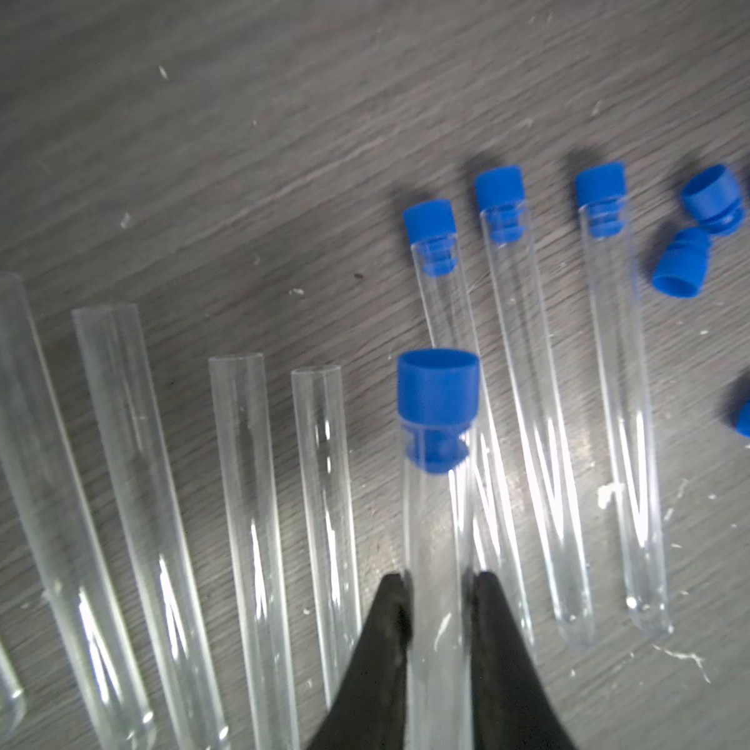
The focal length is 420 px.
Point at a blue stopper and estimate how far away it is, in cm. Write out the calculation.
Position in the image: (714, 189)
Edge pixels: (698, 174), (735, 230)
Apparent span = √((735 − 698)² + (230 − 174)²) = 67 px
Real span ≈ 2.2 cm
Depth = focal length × real span / apparent span = 420 × 2.2 / 67 = 13.8 cm
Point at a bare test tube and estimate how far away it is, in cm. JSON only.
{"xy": [109, 337], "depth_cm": 12.8}
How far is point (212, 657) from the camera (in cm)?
14.4
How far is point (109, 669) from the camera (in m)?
0.137
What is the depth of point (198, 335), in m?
0.133
